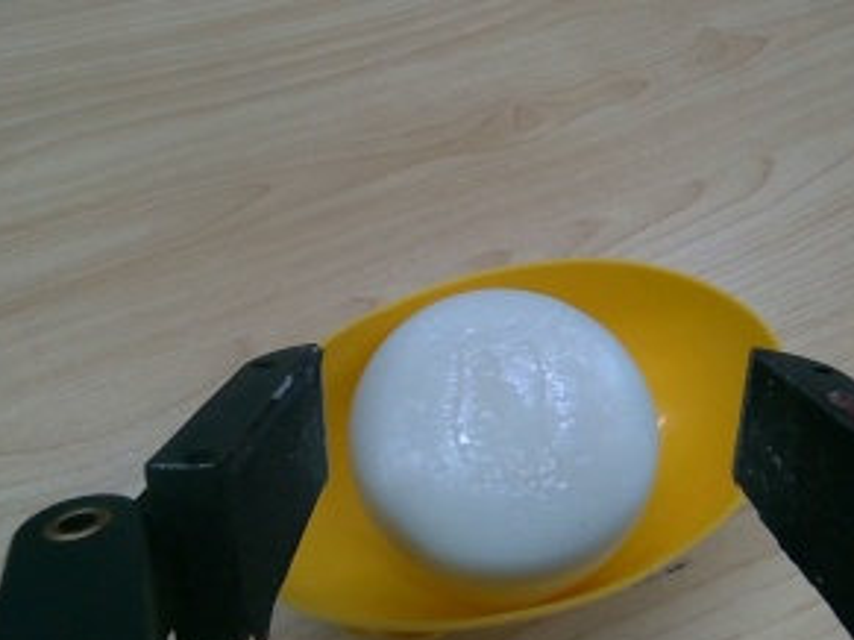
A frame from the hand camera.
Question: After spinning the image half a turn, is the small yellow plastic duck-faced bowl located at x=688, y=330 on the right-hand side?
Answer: No.

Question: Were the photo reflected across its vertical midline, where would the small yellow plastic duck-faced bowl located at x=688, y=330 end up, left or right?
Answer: Left.

